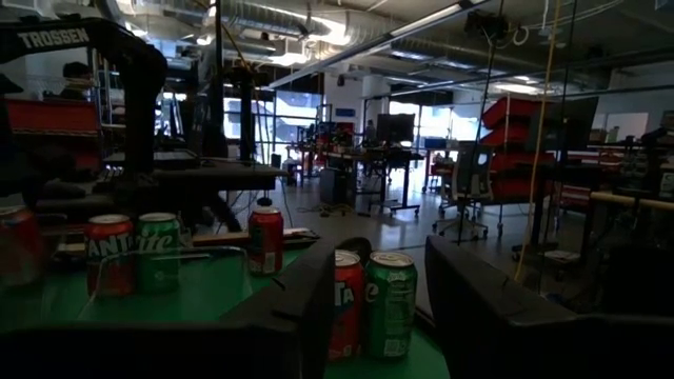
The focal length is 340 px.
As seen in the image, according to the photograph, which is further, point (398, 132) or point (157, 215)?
point (398, 132)

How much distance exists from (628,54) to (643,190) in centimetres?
348.7

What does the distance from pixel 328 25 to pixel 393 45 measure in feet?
3.29

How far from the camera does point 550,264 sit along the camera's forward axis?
3061 millimetres

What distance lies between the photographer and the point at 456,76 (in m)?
5.74

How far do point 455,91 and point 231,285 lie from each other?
573.8 centimetres

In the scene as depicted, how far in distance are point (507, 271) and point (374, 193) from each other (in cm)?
241.1

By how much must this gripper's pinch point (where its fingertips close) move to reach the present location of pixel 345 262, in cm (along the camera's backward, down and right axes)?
(-29.7, 6.5, -0.2)

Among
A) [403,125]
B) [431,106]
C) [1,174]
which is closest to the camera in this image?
[1,174]

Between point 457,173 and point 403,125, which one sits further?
point 403,125

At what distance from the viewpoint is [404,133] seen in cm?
471.1

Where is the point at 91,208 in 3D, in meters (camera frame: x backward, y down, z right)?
(-0.884, 0.044, -0.646)

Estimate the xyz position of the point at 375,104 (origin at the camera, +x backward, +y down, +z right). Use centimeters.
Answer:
(-561.4, -142.6, 59.4)

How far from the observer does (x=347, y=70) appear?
5.58 m

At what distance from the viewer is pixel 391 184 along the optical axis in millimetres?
5256

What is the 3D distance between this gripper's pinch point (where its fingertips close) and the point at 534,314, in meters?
0.06

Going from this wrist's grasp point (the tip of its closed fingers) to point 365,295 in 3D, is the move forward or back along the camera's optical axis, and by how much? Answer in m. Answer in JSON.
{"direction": "forward", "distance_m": 0.302}

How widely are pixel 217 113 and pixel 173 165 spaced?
23.6cm

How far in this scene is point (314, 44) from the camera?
17.951 ft

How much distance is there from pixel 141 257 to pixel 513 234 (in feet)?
14.45

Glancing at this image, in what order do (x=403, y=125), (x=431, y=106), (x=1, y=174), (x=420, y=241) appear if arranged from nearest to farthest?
1. (x=1, y=174)
2. (x=420, y=241)
3. (x=403, y=125)
4. (x=431, y=106)

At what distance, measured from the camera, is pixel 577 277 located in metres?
2.89

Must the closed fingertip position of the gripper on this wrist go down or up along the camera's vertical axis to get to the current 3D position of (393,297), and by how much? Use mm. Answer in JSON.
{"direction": "down", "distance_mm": 104}

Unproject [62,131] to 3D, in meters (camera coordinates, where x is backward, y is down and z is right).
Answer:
(-2.105, -0.378, -1.715)

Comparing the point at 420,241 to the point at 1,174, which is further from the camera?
the point at 420,241

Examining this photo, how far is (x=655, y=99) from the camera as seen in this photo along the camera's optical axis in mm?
4748

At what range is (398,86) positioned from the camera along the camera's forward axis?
5688 millimetres
